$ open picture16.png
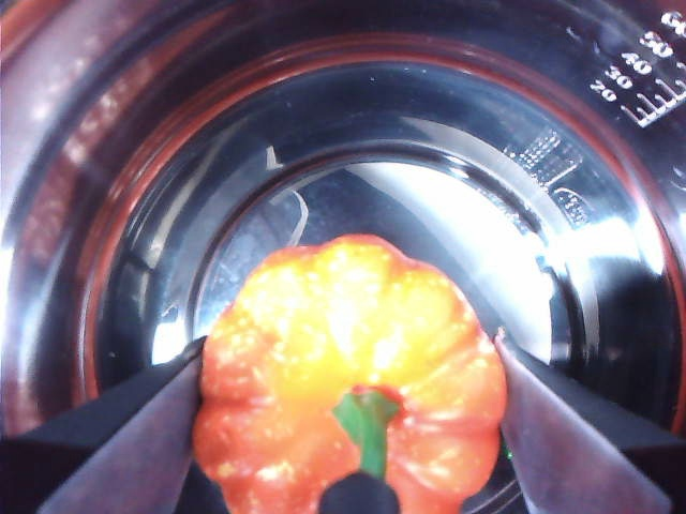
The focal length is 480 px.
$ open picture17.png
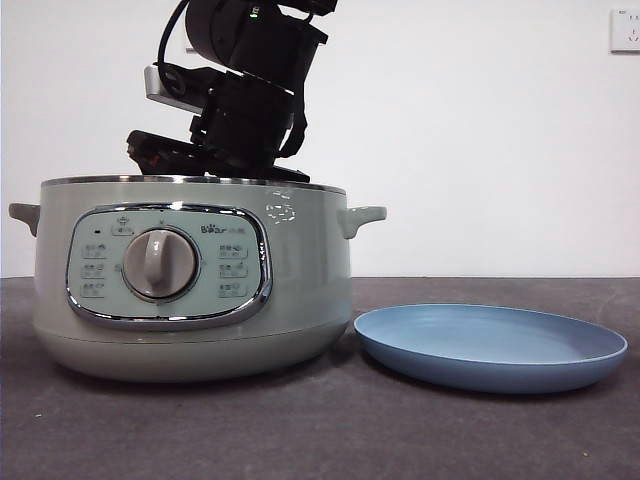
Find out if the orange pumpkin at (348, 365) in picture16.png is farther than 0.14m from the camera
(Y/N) N
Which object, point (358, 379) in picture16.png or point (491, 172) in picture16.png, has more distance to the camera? Point (491, 172) in picture16.png
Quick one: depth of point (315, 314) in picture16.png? Approximately 0.110m
